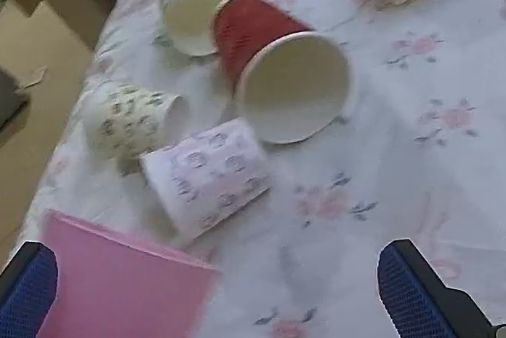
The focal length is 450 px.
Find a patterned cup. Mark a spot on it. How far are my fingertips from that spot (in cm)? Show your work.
Where the fingertips would meet: pixel (220, 248), depth ~ 12.9 cm
Patterned cup: pixel (124, 118), depth ~ 34.7 cm
Ahead = object depth - fingertip depth = 34.7 - 12.9 = 21.8 cm
Right of the fingertips ~ -7.4 cm
Down from the fingertips ~ -4.2 cm
Straight-line distance = sqrt(ahead**2 + right**2 + down**2) = sqrt(21.8**2 + (-7.4)**2 + (-4.2)**2) = 23.4 cm
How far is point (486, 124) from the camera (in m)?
0.265
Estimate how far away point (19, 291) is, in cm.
9.2
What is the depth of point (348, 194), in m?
0.286
